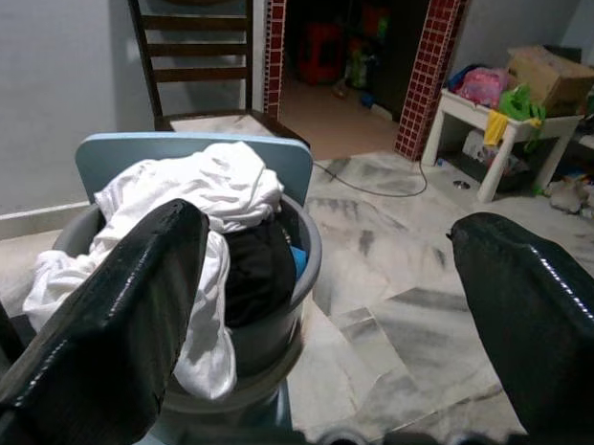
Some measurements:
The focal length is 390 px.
The camera is separated from the point at (143, 55) by 1183 mm.
From the viewpoint of this photo, the point at (5, 32) is 1062 mm away.
The distance from the point at (142, 296) to the point at (5, 32) is 1386 mm.
